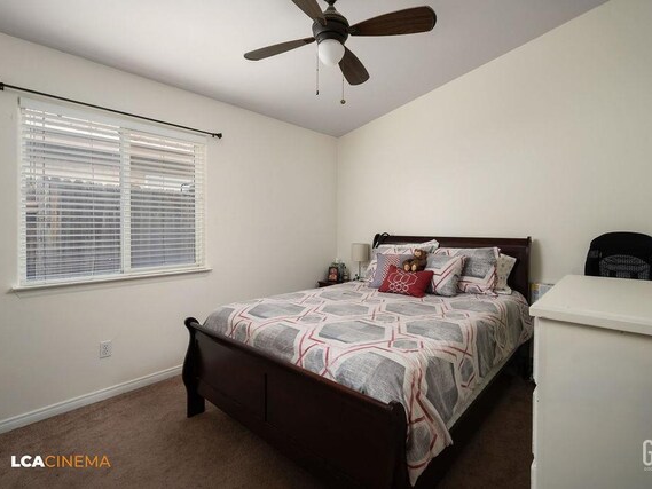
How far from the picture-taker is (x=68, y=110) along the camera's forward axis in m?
2.29

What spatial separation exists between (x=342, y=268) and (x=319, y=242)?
0.47 m

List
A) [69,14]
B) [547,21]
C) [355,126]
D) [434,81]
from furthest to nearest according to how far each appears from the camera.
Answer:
[355,126], [434,81], [547,21], [69,14]

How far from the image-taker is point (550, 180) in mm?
2477

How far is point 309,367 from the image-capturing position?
55.6 inches

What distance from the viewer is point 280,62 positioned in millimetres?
2506

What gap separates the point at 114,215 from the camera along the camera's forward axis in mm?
2519

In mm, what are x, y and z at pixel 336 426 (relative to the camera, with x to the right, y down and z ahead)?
(46, 750, 1256)

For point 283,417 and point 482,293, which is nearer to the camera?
point 283,417

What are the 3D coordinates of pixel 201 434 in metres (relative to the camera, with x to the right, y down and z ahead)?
(-0.77, 1.18, 1.94)

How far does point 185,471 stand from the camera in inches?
65.0

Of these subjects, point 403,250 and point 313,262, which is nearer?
point 403,250

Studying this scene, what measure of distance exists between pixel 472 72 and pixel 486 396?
285 cm

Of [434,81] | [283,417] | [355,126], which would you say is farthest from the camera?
[355,126]

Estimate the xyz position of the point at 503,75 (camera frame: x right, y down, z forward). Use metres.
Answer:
(1.63, -1.55, 2.70)

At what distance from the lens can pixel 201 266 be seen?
3035 millimetres

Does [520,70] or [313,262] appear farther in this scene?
[313,262]

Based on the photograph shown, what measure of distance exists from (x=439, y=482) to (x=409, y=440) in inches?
24.5

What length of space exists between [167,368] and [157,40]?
2602 millimetres

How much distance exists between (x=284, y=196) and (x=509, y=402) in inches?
115

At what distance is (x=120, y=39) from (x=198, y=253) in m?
1.73

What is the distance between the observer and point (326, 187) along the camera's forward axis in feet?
13.6

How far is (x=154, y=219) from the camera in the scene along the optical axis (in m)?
2.74
